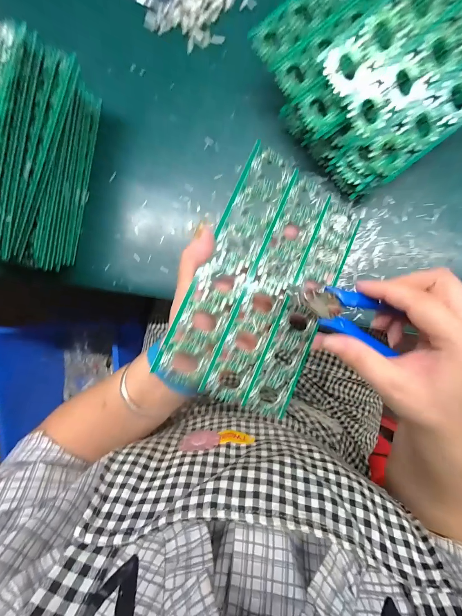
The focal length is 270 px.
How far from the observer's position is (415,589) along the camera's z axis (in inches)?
6.08

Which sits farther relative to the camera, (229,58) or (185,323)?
(229,58)

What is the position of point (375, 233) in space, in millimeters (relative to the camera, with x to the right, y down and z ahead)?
(167, -83, 307)

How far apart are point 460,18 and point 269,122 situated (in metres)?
0.17

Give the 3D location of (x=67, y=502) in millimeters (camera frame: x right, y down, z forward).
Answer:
(-111, 135, 179)

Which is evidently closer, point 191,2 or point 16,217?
point 16,217

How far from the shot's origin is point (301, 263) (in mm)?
237

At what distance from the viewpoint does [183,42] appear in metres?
0.34

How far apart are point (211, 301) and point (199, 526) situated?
15.3 centimetres

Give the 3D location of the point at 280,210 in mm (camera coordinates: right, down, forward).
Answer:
(43, -80, 230)

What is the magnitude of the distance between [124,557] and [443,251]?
400 mm

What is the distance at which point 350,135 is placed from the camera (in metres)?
0.27

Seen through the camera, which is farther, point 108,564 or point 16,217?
point 16,217

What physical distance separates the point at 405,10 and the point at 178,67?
0.24m

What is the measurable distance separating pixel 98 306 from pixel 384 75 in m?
1.13

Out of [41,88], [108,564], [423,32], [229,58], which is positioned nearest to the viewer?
[108,564]

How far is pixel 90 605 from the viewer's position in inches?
5.37

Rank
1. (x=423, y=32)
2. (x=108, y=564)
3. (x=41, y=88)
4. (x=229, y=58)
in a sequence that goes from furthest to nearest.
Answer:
(x=229, y=58)
(x=41, y=88)
(x=423, y=32)
(x=108, y=564)

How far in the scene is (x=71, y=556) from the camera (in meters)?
0.15

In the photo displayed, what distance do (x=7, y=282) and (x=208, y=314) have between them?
2028mm

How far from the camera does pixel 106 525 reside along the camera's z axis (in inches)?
6.80

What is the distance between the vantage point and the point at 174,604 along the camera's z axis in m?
0.12

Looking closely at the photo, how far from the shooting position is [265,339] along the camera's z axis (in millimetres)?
223
